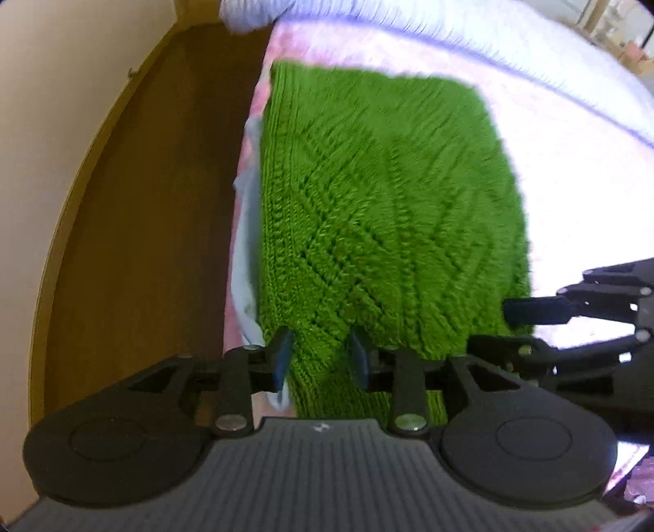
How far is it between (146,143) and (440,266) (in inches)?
50.93

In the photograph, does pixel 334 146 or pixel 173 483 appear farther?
pixel 334 146

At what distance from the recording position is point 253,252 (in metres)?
0.190

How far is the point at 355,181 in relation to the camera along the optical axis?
18.1cm

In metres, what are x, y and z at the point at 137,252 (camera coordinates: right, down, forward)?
(-0.621, -0.037, 0.891)

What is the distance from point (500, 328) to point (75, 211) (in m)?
1.316

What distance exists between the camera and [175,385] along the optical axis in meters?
0.072

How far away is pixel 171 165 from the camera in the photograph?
3.346ft

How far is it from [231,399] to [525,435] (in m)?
0.071

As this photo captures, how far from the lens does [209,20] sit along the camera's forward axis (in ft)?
4.614

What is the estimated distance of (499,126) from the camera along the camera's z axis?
0.471m

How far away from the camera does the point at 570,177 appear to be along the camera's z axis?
45.7 cm

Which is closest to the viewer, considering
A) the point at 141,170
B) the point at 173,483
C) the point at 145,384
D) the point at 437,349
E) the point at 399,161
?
the point at 173,483

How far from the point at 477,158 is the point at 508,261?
0.085m

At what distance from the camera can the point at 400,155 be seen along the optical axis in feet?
0.634

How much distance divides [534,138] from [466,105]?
395mm

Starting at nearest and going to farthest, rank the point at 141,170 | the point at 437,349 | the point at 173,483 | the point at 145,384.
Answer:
the point at 173,483
the point at 145,384
the point at 437,349
the point at 141,170

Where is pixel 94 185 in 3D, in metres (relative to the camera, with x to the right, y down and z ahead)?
(-0.927, -0.316, 0.961)

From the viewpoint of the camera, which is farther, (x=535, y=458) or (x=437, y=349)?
(x=437, y=349)

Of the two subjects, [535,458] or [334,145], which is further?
[334,145]

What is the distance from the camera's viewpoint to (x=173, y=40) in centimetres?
136.6

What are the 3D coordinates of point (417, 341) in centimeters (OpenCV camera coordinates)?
(5.0, 4.1, 15.4)

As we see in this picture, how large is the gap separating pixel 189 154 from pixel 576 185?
1.212 m
